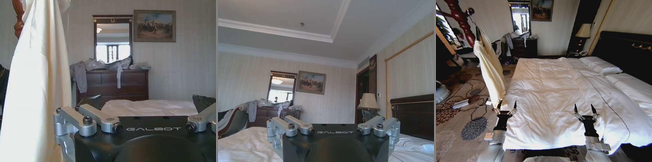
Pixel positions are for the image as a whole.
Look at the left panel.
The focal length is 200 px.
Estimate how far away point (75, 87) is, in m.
3.505
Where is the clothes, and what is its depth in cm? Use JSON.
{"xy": [38, 81], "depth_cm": 40.8}
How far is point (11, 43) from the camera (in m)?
3.624
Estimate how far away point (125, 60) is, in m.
3.346
